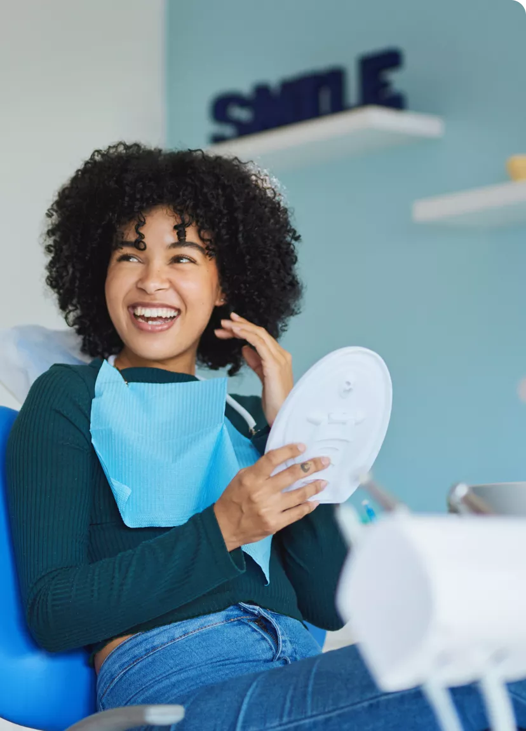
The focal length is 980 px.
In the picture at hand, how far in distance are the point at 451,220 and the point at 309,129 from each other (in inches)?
21.3

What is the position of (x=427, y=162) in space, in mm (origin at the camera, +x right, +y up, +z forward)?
(496, 610, 2961)

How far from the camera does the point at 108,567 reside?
108 centimetres

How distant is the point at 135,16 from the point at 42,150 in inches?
28.3

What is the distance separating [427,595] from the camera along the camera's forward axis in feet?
1.56

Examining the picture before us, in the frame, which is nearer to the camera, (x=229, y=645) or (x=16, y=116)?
(x=229, y=645)

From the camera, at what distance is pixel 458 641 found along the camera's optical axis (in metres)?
0.49

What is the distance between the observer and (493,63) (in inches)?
109

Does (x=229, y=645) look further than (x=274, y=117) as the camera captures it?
No

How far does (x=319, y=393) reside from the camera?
1007 mm

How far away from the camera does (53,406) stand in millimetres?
1186

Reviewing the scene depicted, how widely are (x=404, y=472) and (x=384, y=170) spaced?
94 centimetres

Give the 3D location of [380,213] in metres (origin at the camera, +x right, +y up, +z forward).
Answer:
(0.37, 0.48, 3.09)

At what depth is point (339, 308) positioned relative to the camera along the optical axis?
320 centimetres

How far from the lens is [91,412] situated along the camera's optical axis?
1.21 metres

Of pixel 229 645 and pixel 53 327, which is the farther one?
pixel 53 327

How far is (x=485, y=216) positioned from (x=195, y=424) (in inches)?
64.0

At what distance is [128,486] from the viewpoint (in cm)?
118

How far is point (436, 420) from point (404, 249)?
53 cm

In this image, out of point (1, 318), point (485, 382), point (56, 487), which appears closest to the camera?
point (56, 487)

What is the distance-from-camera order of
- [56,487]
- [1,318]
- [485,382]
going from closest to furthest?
[56,487] → [485,382] → [1,318]

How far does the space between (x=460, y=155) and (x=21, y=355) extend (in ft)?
5.86

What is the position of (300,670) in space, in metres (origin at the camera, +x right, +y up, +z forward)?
(0.04, -0.29, 0.93)
